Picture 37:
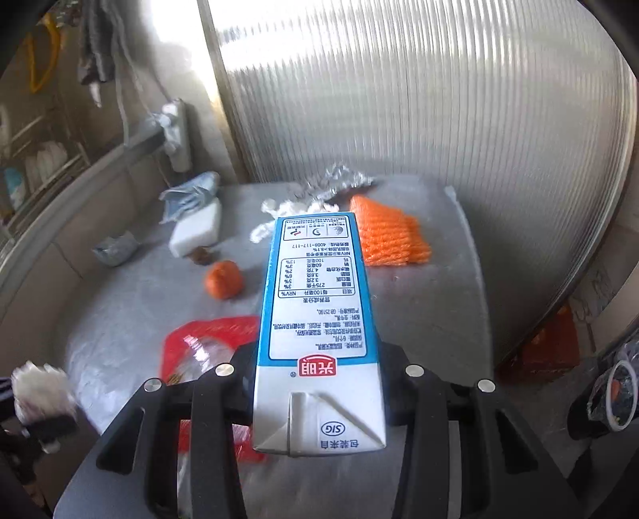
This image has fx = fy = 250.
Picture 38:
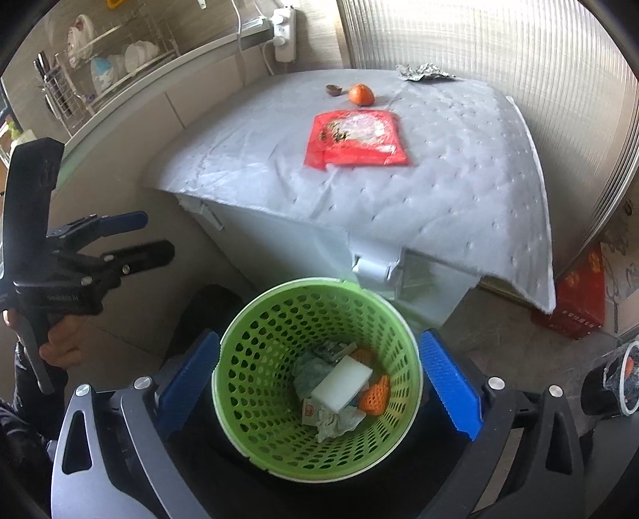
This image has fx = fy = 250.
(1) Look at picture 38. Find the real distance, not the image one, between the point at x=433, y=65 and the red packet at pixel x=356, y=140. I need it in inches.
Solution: 13.3 inches.
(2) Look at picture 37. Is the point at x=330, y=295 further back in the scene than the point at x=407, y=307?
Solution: No.
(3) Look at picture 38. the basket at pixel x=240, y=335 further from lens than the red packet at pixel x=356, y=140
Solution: Yes.
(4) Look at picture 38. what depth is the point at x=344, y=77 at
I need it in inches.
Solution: 13.8 inches.
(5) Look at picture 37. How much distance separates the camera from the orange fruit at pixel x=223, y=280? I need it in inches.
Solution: 7.9 inches.
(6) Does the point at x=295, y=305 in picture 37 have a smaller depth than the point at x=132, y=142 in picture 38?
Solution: Yes.
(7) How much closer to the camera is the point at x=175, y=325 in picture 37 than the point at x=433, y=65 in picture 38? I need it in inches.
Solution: 4.5 inches.
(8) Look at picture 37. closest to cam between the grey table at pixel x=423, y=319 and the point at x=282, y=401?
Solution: The point at x=282, y=401.
